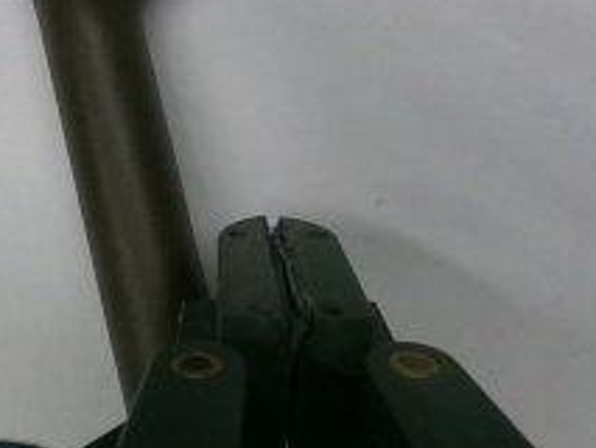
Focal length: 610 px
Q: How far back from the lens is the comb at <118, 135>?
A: 10.6 centimetres
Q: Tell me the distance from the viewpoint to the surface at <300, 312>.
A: 7.9 centimetres
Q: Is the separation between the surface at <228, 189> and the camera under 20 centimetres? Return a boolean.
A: true
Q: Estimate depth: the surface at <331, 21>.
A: 12.5 centimetres
